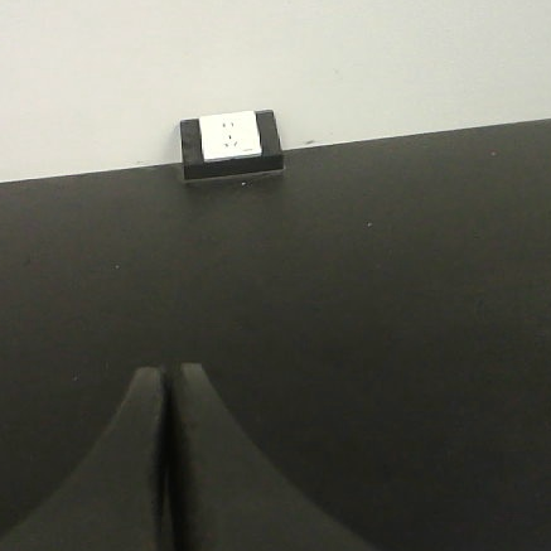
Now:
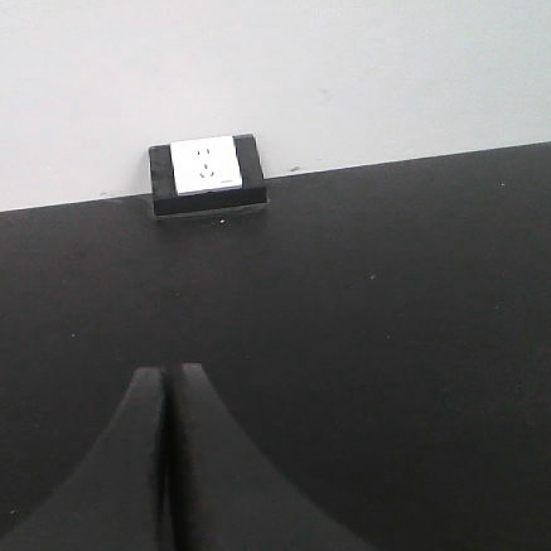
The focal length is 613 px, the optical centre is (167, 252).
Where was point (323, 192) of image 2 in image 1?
[334, 161]
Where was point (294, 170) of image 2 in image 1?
[308, 143]
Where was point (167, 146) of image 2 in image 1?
[196, 120]
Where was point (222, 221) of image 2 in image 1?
[243, 183]
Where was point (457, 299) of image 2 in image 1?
[438, 241]
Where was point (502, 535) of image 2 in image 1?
[448, 395]
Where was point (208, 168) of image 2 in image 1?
[232, 138]
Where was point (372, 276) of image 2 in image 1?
[369, 225]
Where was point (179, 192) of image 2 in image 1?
[206, 159]
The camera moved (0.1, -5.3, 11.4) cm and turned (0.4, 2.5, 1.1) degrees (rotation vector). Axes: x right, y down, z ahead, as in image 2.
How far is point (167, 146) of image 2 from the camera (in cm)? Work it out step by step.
In image 1: (196, 120)
Lens distortion: small
Corrected for the turn = (196, 120) rotated by (-0.4, -2.5, -1.1) degrees = (167, 124)
Shift in y = 124 - 146 = -22 px
Pixels from centre = 124 - 252 = -128 px
Depth = (focal length * move down - pixels from centre * move ahead) / shift = (613 * (-5.3) - (-128) * 11.4) / (-22) = (-3248.9 - (-1459.2)) / (-22) = -1789.7 / (-22) = 81.4 cm
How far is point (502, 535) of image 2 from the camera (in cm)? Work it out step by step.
In image 1: (448, 395)
Lens distortion: small
Corrected for the turn = (448, 395) rotated by (-0.4, -2.5, -1.1) degrees = (419, 392)
Shift in y = 392 - 535 = -143 px
Pixels from centre = 392 - 252 = 140 px
Depth = (focal length * move down - pixels from centre * move ahead) / shift = (613 * (-5.3) - 140 * 11.4) / (-143) = (-3248.9 - 1596) / (-143) = -4844.9 / (-143) = 33.9 cm
